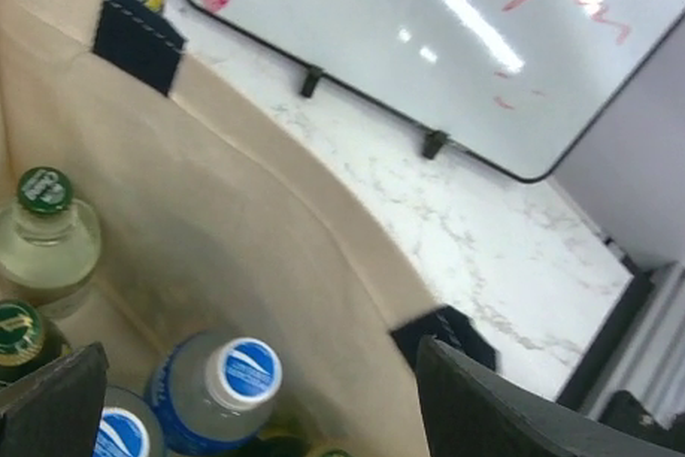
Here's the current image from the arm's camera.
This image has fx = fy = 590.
Operator: Which side of the green cap at (45, 193) would I tap, right or left as seen in the image, to move it closer to the Pocari Sweat bottle at (212, 393)?
Robot: left
Operator: Is the Pocari Sweat bottle at (212, 393)'s pixel column index in the image higher than the Chang bottle at (45, 230)'s?
Robot: yes
